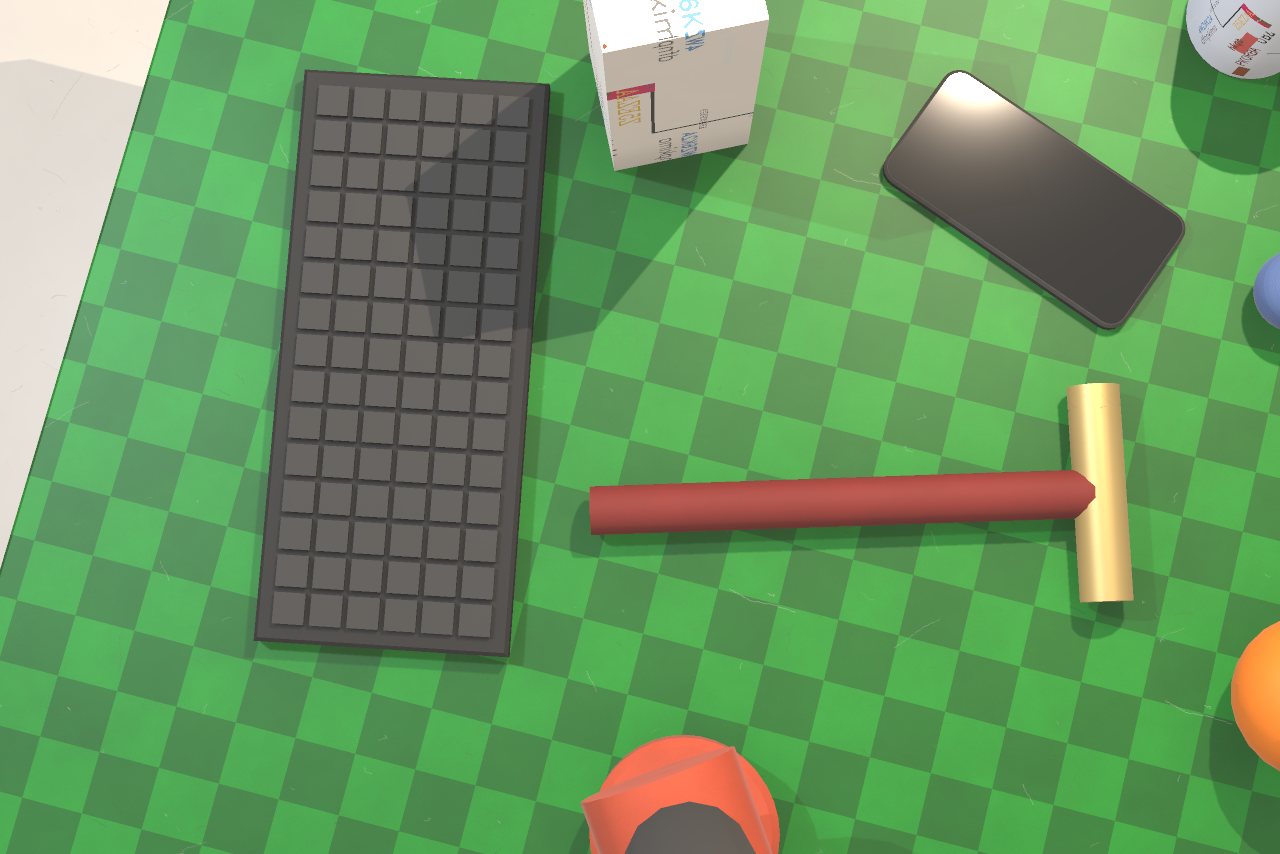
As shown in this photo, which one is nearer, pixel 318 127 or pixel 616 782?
pixel 616 782

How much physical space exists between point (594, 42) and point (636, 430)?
20.6 centimetres

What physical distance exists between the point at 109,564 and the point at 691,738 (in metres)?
0.315

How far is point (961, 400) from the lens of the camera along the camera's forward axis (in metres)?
0.927

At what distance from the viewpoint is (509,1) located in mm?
956

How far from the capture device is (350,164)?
3.048 ft

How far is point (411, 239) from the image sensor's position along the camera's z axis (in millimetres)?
927

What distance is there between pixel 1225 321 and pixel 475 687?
17.12 inches

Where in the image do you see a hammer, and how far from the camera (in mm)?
[920, 499], 896 mm

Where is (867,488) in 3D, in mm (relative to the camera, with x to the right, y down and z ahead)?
(115, 31, 898)

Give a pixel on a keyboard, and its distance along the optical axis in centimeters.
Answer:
(404, 364), 91.9 centimeters

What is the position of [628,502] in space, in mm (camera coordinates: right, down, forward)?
(-6, 38, 897)

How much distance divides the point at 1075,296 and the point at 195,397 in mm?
463

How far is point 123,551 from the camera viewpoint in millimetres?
923

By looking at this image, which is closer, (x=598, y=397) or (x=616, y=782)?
(x=616, y=782)

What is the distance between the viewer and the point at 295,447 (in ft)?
2.991

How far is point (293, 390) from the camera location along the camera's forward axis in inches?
36.03

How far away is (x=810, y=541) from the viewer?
36.20 inches
